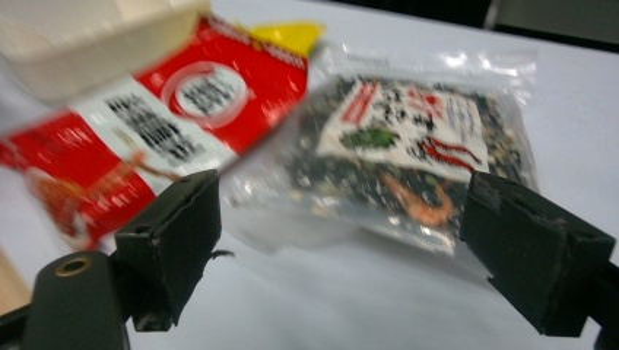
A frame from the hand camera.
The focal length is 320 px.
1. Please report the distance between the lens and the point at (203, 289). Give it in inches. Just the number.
6.4
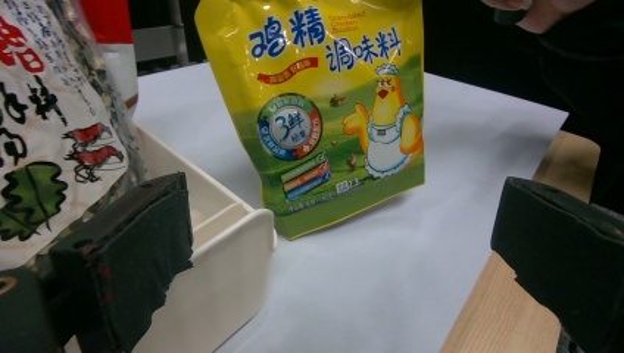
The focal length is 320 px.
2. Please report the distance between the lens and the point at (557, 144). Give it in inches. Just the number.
16.8
